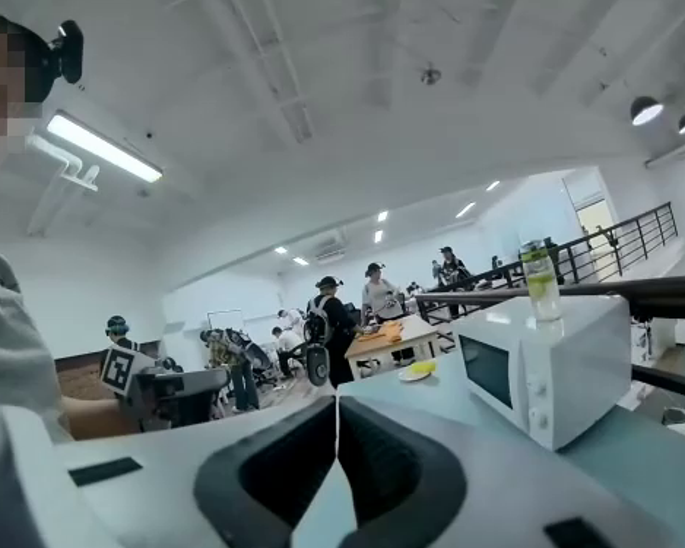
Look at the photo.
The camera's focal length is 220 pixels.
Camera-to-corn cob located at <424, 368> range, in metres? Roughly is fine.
~0.9 metres.
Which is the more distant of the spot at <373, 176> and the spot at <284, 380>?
The spot at <284, 380>.
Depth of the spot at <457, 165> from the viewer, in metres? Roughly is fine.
~2.6 metres.
